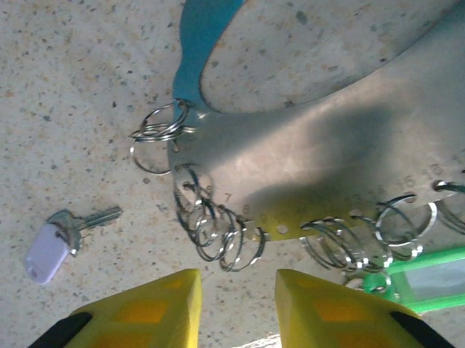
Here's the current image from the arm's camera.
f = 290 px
**Question:** Tell me: right or left, which direction moves the gripper toward the key?
[1] right [2] left
**Answer:** 2

**Question:** Which horizontal direction does the numbered grey plate at pixel (312, 167) take toward the lilac tag in this image, right or left?
[1] left [2] right
**Answer:** 1

**Question:** Looking at the photo, should the gripper move up or down to decrease its distance from the numbered grey plate at pixel (312, 167)?
[1] up [2] down
**Answer:** 1

**Question:** In the wrist camera image, which vertical direction is the lilac tag from the numbered grey plate at pixel (312, 167)? Choose down or up.
[1] down [2] up
**Answer:** 1

